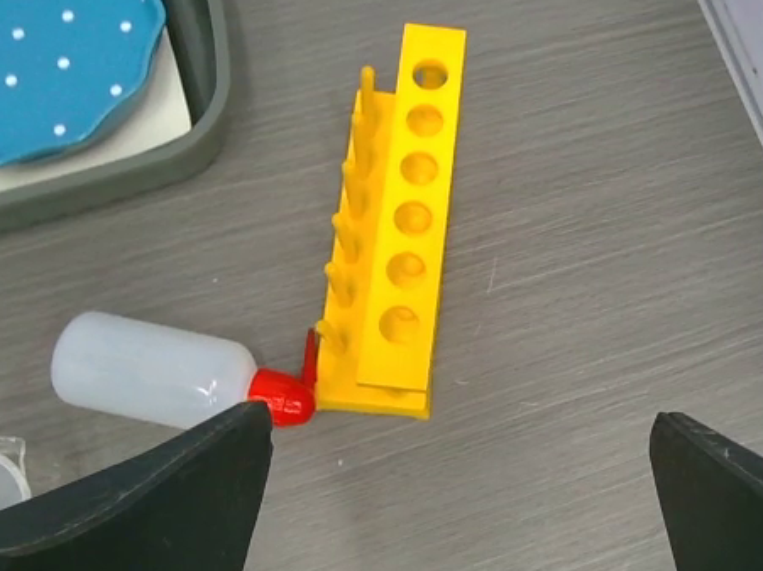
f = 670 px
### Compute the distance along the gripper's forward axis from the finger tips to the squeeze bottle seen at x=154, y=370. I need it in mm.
153 mm

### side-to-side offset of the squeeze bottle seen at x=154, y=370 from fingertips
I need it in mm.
Left 181 mm

